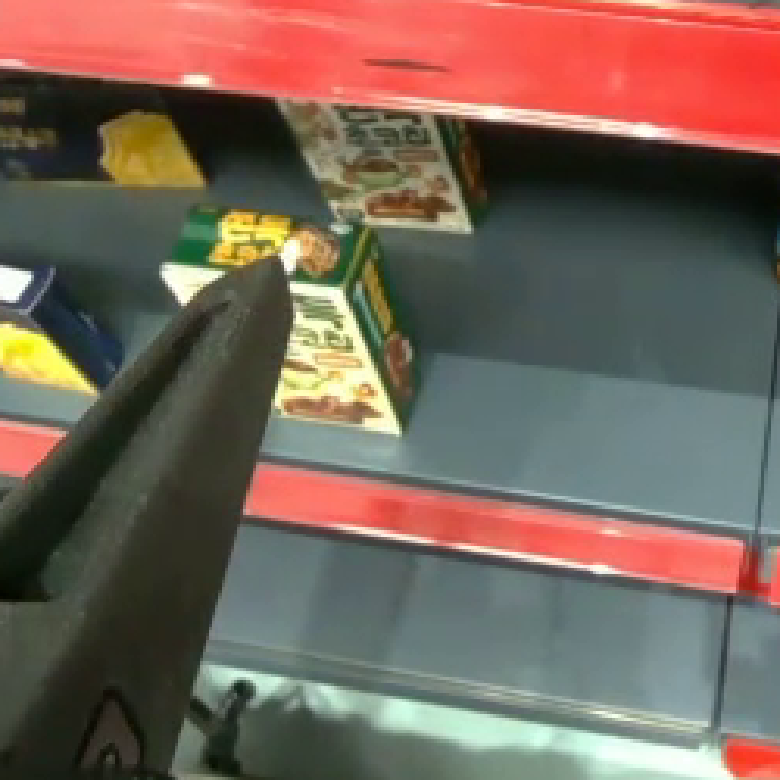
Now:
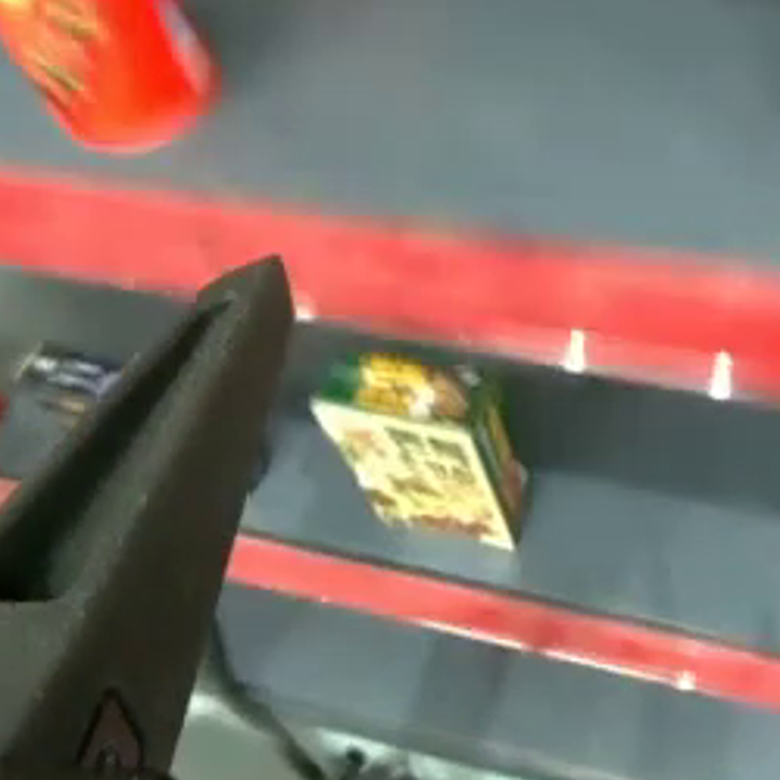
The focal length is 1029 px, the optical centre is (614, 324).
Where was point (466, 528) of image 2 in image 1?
[346, 411]
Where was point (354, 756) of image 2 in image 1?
[241, 689]
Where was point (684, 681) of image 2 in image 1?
[598, 566]
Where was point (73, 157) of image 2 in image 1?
out of view
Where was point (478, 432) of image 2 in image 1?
[352, 286]
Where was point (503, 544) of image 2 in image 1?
[389, 427]
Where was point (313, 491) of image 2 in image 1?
hidden
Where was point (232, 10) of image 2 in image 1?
out of view
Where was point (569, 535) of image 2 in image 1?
[462, 415]
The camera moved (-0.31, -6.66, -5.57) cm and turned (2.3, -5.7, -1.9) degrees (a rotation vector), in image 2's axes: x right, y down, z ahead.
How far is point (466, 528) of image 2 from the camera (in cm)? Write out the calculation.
Match in image 1: (346, 411)
Lens distortion: small
Corrected for the turn = (346, 411) rotated by (-2.3, 5.7, 1.9) degrees = (449, 443)
Shift in y = 443 - 528 = -85 px
Pixels from centre = 443 - 324 = 119 px
Depth = (focal length × move down - pixels from centre × move ahead) / shift = (1029 × (-6.66) - 119 × (-5.57)) / (-85) = (-6853.14 - (-662.83)) / (-85) = -6190.31 / (-85) = 72.8 cm
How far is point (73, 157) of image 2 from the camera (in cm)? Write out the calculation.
Match in image 1: out of view, so can't triangulate
Estimated depth ≈ 40.4 cm
